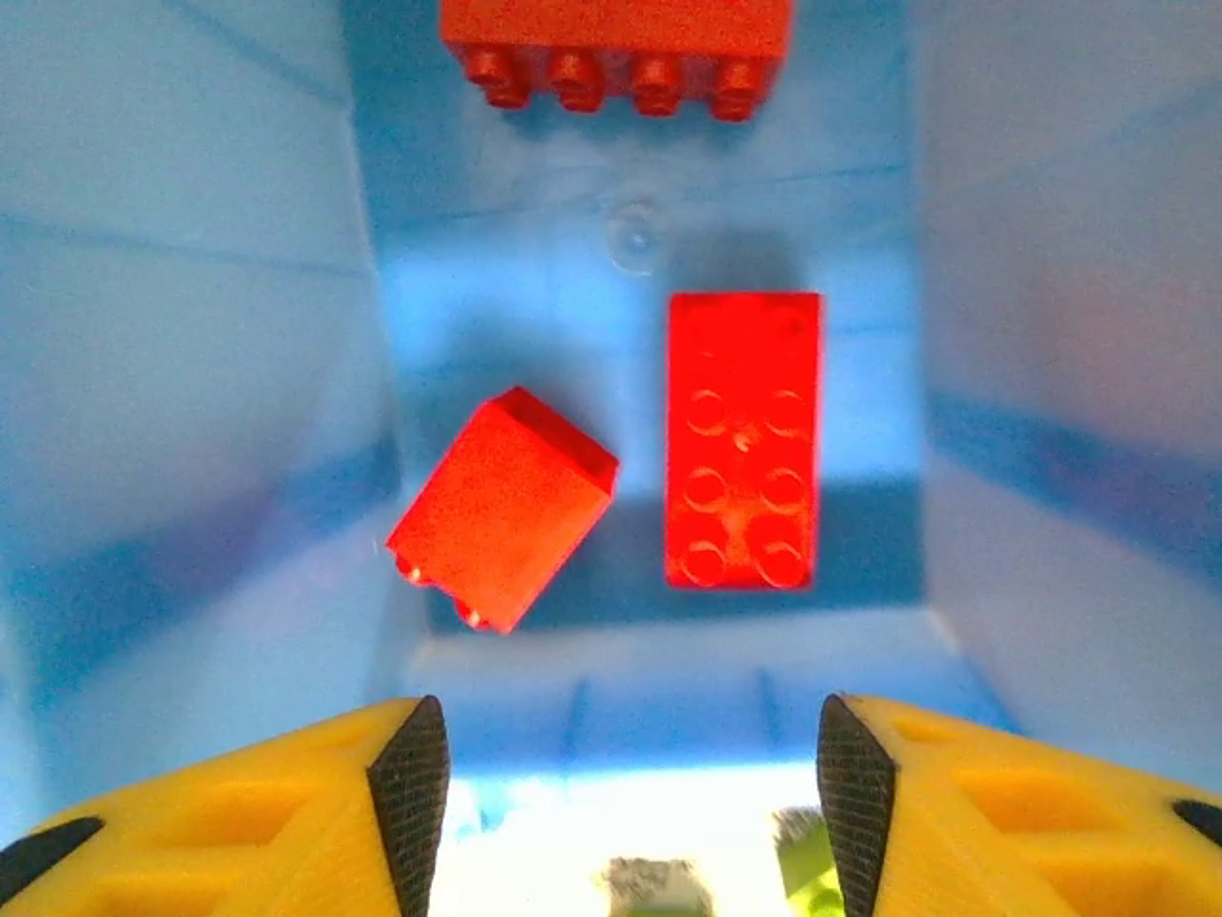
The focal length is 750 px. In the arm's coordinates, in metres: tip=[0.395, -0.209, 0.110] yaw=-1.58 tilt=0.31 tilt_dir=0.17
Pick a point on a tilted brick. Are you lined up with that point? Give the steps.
Tilted brick: at (501, 507)
Where the gripper would land: (649, 545)
Offset right in the picture: about -0.029 m
Offset up in the picture: about 0.017 m
Picture right, in the arm's axes = (cos(yaw), sin(yaw)) = (cos(-1.58), sin(-1.58)) = (-0.009, -1.000)
Picture up, in the arm's axes = (-sin(yaw), cos(yaw)) = (1.000, -0.009)
Move = offset right * picture right + offset up * picture up = -0.029 * (-0.009, -1.000) + 0.017 * (1.000, -0.009) = (0.017, 0.029) m
New position = tip + move = (0.395, -0.209) + (0.017, 0.029) = (0.412, -0.180) m
Length of the move = sqrt(0.017^2 + 0.029^2) = 0.034 m
Lined up (within 0.02 m)? 0.034 >= 0.02, so no
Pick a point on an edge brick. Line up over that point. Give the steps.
Edge brick: at (615, 48)
Where the gripper would land: (649, 545)
Offset right in the picture: about -0.004 m
Offset up in the picture: about 0.102 m
Picture right, in the arm's axes = (cos(yaw), sin(yaw)) = (cos(-1.58), sin(-1.58)) = (-0.009, -1.000)
Picture up, in the arm's axes = (-sin(yaw), cos(yaw)) = (1.000, -0.009)
Move = offset right * picture right + offset up * picture up = -0.004 * (-0.009, -1.000) + 0.102 * (1.000, -0.009) = (0.102, 0.003) m
New position = tip + move = (0.395, -0.209) + (0.102, 0.003) = (0.497, -0.206) m
Length of the move = sqrt(0.102^2 + 0.003^2) = 0.102 m
Lined up before moving (within 0.02 m)? 0.102 >= 0.02, so no
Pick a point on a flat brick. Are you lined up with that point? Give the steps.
Flat brick: at (745, 440)
Where the gripper would land: (649, 545)
Offset right in the picture: about 0.021 m
Offset up in the picture: about 0.029 m
Picture right, in the arm's axes = (cos(yaw), sin(yaw)) = (cos(-1.58), sin(-1.58)) = (-0.009, -1.000)
Picture up, in the arm's axes = (-sin(yaw), cos(yaw)) = (1.000, -0.009)
Move = offset right * picture right + offset up * picture up = 0.021 * (-0.009, -1.000) + 0.029 * (1.000, -0.009) = (0.029, -0.021) m
New position = tip + move = (0.395, -0.209) + (0.029, -0.021) = (0.424, -0.230) m
Length of the move = sqrt(0.029^2 + (-0.021)^2) = 0.036 m
Lined up (within 0.02 m)? 0.036 >= 0.02, so no
